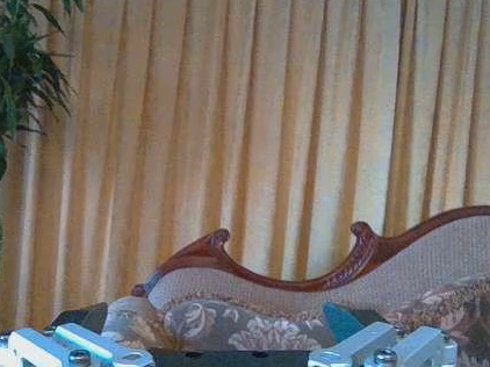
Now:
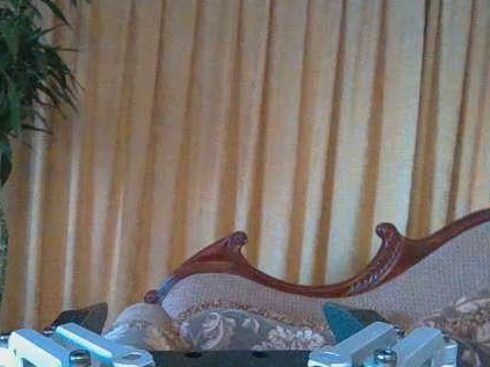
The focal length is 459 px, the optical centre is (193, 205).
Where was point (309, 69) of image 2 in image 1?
[291, 76]
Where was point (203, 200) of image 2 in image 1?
[190, 200]
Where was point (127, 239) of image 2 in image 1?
[116, 237]
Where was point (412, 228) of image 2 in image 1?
[388, 227]
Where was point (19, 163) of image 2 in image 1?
[13, 163]
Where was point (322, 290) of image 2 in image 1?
[300, 285]
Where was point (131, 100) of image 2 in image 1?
[122, 104]
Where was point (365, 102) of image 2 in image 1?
[344, 108]
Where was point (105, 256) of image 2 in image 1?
[95, 253]
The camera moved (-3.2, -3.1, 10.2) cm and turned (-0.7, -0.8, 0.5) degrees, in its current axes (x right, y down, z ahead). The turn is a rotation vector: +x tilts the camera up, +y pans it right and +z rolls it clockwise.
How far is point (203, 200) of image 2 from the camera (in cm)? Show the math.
Match in image 1: (190, 200)
Lens distortion: small
With the camera's turn undone = (190, 200) rotated by (0.7, 0.8, -0.5) degrees = (196, 194)
Disparity in x = 196 − 203 = -7 px, too small to triangulate
Depth by eye ≈ 228.6 cm
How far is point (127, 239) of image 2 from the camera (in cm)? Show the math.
Match in image 1: (116, 237)
Lens distortion: small
With the camera's turn undone = (116, 237) rotated by (0.7, 0.8, -0.5) degrees = (123, 232)
Disparity in y = 232 − 239 = -7 px, too small to triangulate
Depth by eye ≈ 234.6 cm
